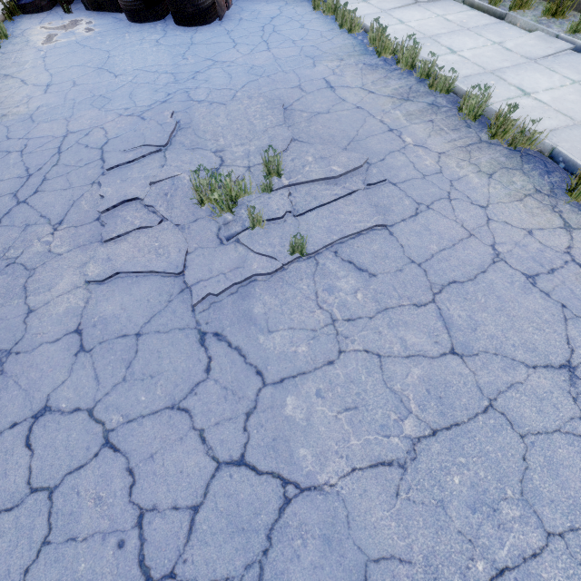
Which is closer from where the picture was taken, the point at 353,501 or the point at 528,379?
the point at 353,501

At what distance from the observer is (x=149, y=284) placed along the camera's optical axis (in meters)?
3.13

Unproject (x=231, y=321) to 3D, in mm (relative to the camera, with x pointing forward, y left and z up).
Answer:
(2842, 582, -306)

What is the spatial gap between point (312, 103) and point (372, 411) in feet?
16.7

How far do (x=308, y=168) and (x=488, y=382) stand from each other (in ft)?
10.7

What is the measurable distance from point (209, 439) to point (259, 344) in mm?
863

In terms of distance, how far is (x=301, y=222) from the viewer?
11.4 ft

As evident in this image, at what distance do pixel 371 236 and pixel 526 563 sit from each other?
2842 millimetres

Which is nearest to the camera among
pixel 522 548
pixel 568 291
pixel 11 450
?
pixel 522 548

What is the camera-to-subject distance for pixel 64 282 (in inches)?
126

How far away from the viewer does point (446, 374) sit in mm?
2469

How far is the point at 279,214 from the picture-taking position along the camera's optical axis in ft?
11.5

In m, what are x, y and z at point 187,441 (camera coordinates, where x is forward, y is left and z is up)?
(2.29, 0.81, -1.19)

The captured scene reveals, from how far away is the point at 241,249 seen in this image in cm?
330

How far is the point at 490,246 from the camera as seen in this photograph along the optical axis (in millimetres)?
3189

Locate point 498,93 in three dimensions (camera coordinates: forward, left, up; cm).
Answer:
(496, -356, 336)

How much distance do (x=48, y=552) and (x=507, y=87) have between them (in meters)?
8.19

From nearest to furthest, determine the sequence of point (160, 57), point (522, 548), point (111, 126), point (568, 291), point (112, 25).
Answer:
1. point (522, 548)
2. point (568, 291)
3. point (111, 126)
4. point (160, 57)
5. point (112, 25)

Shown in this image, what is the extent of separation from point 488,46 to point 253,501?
8828mm

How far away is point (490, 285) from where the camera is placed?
2922 millimetres

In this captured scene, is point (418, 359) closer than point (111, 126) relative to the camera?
Yes

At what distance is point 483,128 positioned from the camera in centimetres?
443

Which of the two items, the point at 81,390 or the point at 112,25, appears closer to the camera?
the point at 81,390
